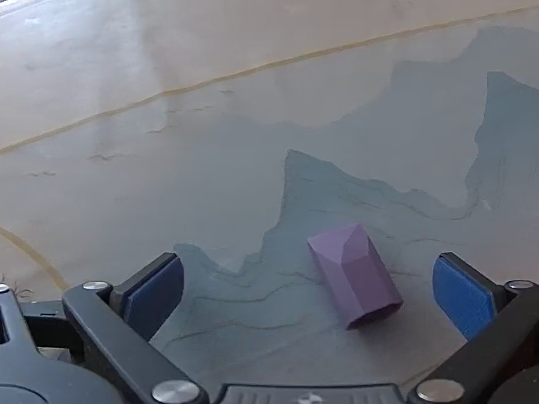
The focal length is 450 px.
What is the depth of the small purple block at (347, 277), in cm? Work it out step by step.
Physical span ≈ 2.1 cm
Opposite edges: (328, 286), (382, 261)
Apparent span = √((382 - 328)² + (286 - 261)²) = 60 px
Depth = focal length × physical span / apparent span = 450 × 2.1 / 60 = 15.8 cm
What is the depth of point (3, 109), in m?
0.22
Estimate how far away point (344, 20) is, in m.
0.28
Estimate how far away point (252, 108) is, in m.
0.22
